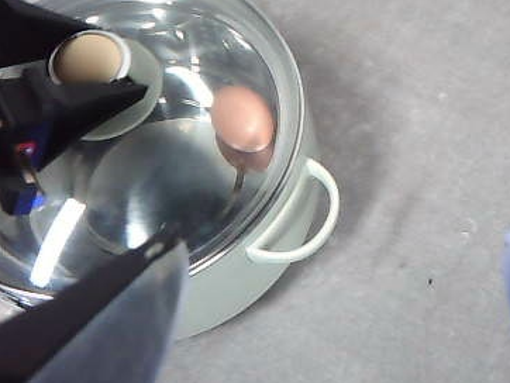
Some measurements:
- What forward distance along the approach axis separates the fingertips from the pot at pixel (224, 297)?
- About 0.228 m
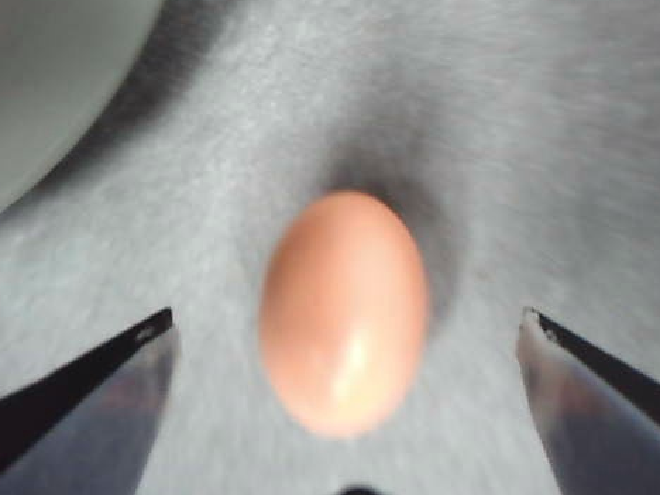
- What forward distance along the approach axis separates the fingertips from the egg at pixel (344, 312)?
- About 0.017 m
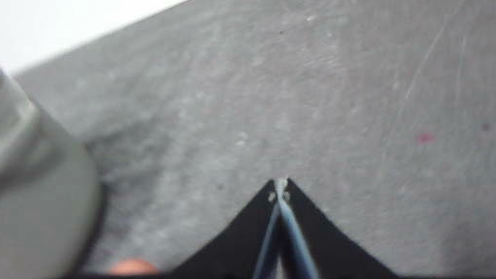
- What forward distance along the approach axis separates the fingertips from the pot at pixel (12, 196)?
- About 0.128 m
